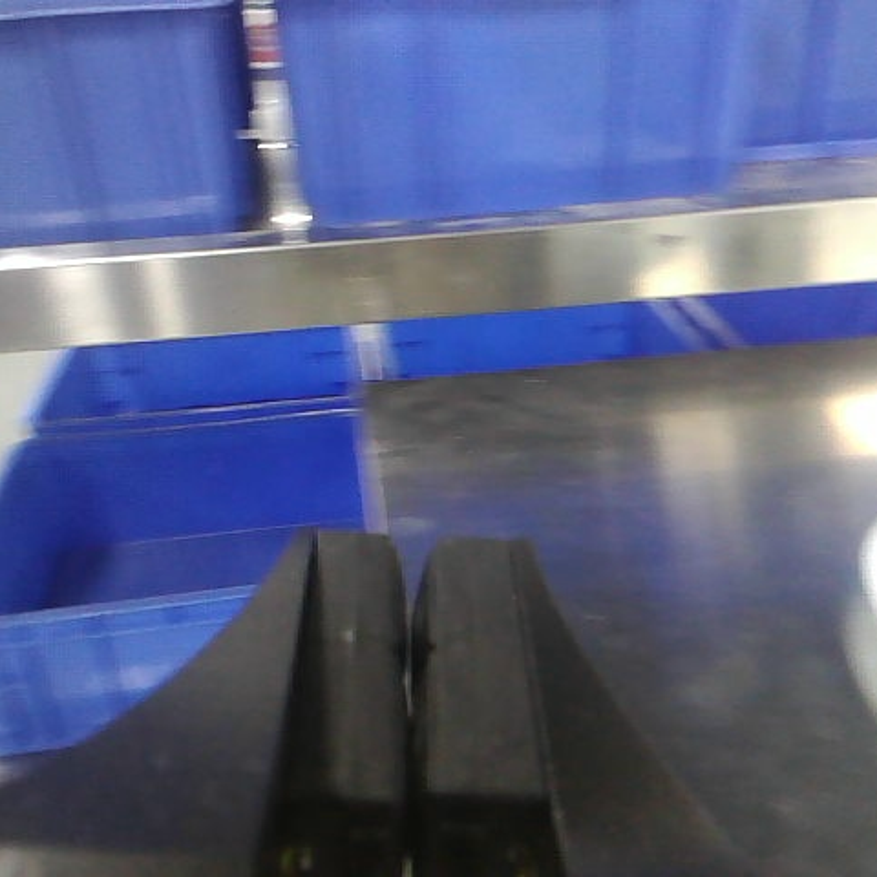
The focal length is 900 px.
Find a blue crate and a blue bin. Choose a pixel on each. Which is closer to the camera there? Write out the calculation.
Blue crate: pixel (454, 108), depth ≈ 61.5 cm
Blue bin: pixel (117, 547), depth ≈ 115.4 cm
Depths: 61.5 < 115.4
Answer: blue crate
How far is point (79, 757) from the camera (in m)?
0.067
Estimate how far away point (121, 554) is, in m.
1.138
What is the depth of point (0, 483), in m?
0.992
